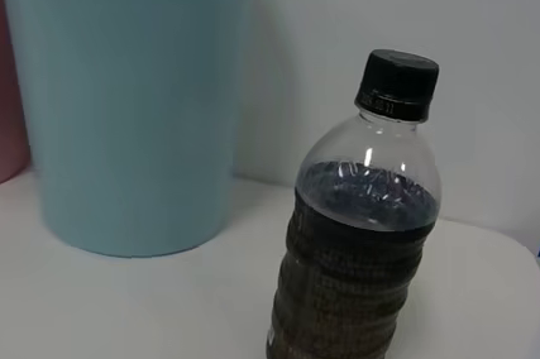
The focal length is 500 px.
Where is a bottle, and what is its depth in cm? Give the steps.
Location: (363, 211)
Edges: (292, 215), (424, 240)
Size in pixels = sqrt((424 - 292)^2 + (240 - 215)^2) = 134 px
Physical size ≈ 6.3 cm
Distance from the camera = focal length * physical size / size in pixels = 500 * 6.3 / 134 = 23.5 cm
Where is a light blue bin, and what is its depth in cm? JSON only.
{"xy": [128, 46], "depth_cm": 28.4}
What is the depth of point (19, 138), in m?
0.44
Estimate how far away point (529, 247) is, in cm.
50.1
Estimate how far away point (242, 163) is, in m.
0.50
